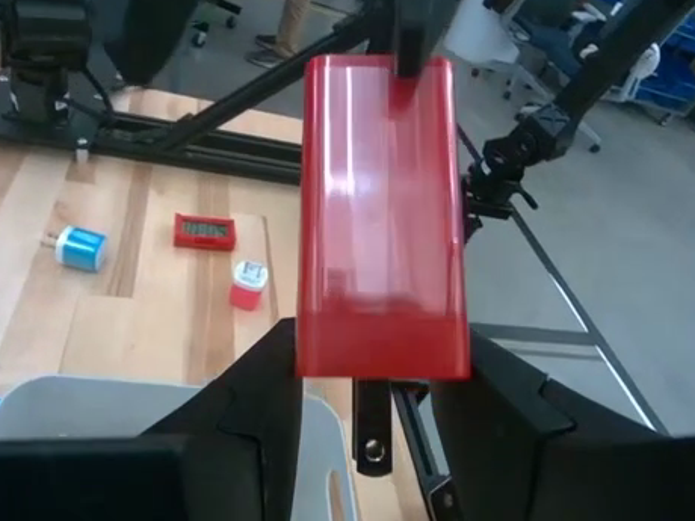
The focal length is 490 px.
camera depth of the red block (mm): 75
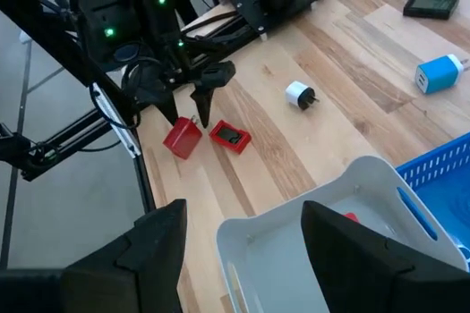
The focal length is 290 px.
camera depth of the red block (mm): 478
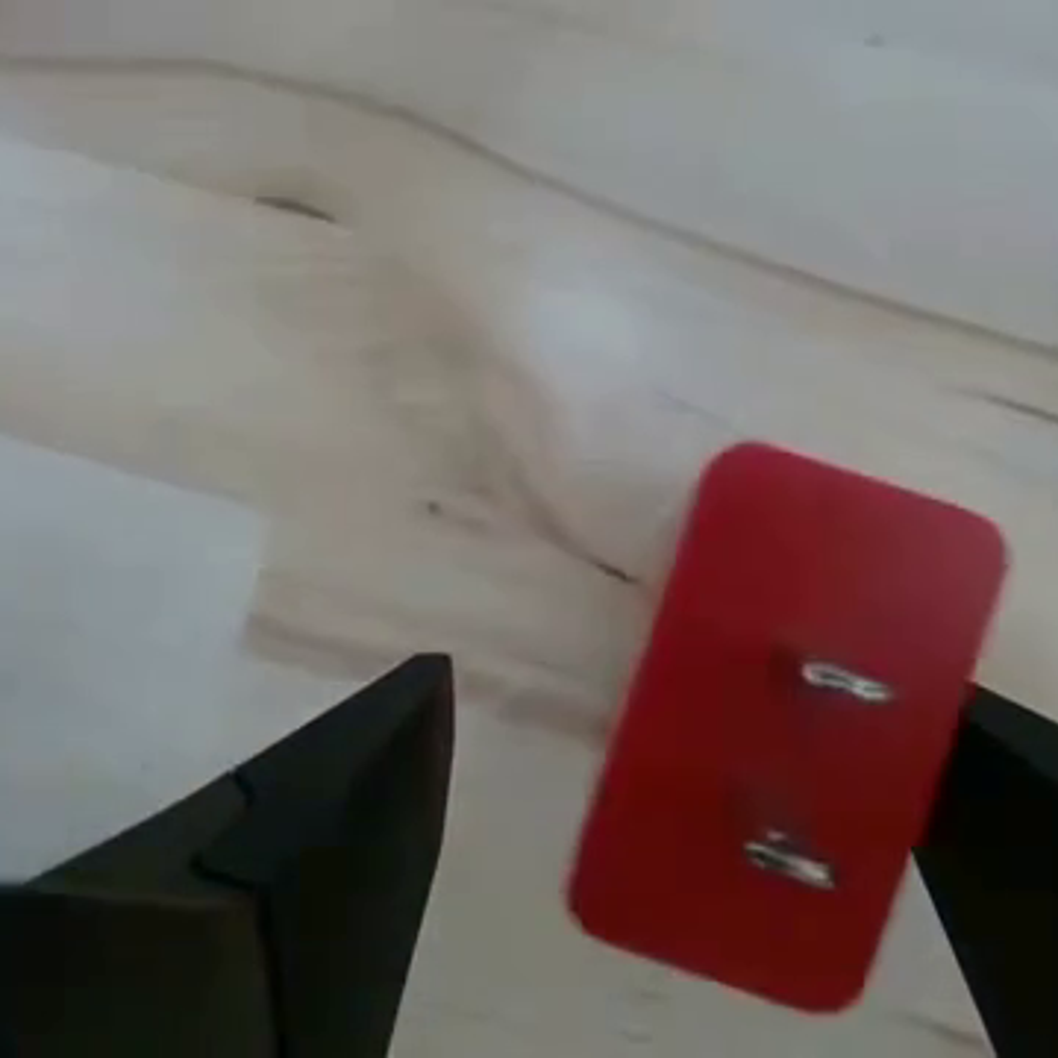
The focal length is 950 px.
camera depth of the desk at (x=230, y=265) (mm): 144
